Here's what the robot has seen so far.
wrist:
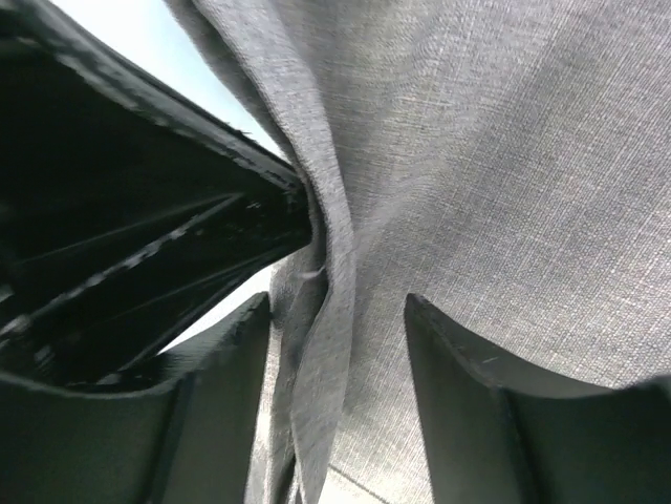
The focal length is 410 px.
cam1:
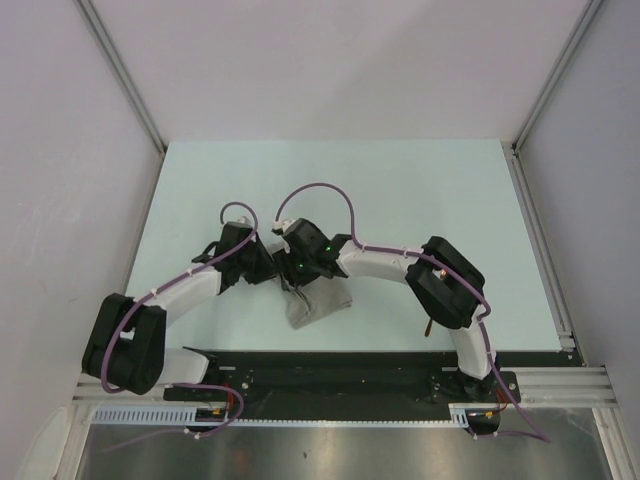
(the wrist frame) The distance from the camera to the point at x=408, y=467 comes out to one hundred ninety-one millimetres.
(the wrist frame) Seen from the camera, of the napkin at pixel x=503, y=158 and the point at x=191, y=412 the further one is the napkin at pixel x=503, y=158.
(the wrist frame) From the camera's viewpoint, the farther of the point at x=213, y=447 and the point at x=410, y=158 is the point at x=410, y=158.
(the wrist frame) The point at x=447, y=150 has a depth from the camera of one hundred forty-nine millimetres.
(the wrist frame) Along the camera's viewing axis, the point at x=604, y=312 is one hundred forty-four millimetres out.
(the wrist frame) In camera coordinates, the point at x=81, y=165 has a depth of seventy-seven millimetres.
